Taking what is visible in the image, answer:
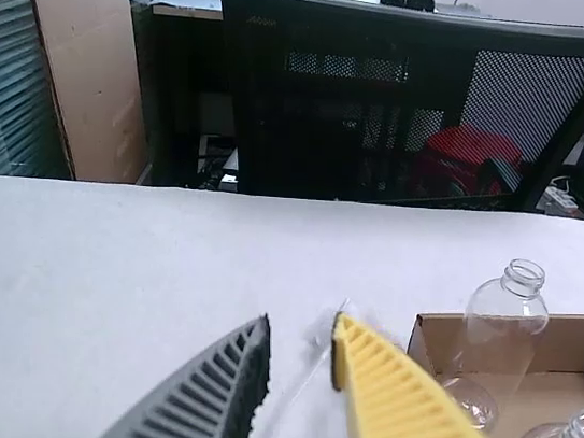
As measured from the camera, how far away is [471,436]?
0.082 metres

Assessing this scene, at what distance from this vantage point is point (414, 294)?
1.381ft

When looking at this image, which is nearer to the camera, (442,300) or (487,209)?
(442,300)

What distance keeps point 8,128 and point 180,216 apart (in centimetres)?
76.2

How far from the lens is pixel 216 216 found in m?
0.505

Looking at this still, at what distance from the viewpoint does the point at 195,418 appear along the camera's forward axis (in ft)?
0.292

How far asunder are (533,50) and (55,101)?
40.74 inches

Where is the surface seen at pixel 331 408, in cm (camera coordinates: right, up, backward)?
(2.6, -12.5, -31.8)

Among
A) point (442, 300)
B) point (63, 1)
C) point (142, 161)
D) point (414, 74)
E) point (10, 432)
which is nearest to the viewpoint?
point (10, 432)

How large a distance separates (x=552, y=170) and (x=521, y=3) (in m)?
1.877

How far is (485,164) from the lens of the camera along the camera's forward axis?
682 millimetres

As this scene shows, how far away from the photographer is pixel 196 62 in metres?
2.086

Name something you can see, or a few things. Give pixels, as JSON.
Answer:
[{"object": "black mesh chair", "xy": [415, 107]}]

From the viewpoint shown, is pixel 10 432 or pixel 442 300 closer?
pixel 10 432

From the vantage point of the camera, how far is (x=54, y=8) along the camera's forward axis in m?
1.096

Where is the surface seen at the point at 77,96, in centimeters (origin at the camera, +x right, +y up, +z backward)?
(-53.5, 30.7, -124.5)

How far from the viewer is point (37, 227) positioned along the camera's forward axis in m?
0.472

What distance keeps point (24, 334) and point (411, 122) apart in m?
0.501
